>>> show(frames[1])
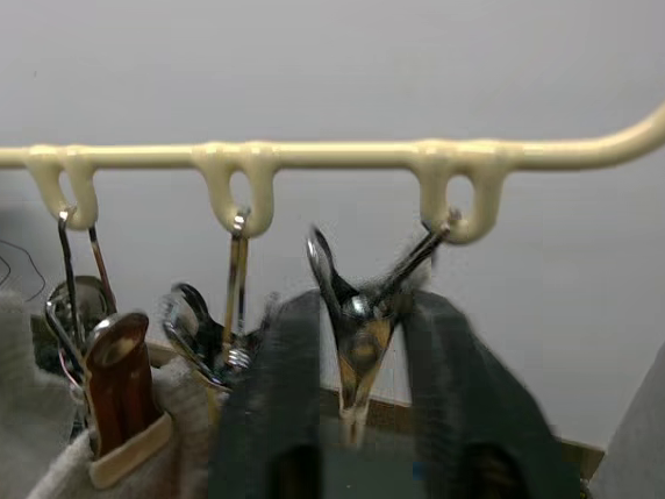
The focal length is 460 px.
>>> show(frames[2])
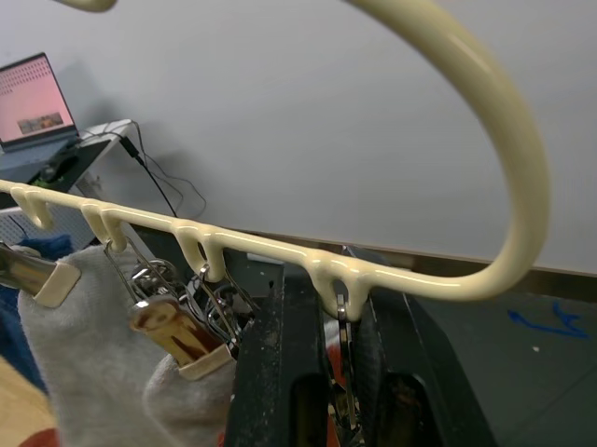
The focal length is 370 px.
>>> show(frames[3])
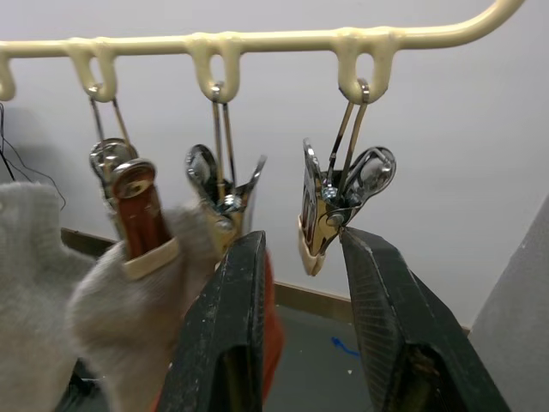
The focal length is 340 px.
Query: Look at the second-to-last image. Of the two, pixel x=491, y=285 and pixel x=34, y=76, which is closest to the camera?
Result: pixel x=491, y=285
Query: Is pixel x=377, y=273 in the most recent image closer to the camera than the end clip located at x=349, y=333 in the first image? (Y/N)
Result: Y
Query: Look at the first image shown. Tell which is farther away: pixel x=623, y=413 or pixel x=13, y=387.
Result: pixel x=623, y=413
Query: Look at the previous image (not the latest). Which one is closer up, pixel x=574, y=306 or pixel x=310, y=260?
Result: pixel x=310, y=260
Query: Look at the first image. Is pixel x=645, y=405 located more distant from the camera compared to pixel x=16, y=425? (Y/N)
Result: Y
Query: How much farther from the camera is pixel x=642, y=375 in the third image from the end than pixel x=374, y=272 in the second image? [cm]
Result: 72.4
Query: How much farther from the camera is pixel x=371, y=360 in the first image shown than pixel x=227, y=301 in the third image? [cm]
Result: 2.6
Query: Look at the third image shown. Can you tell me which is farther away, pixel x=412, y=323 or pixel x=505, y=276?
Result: pixel x=505, y=276
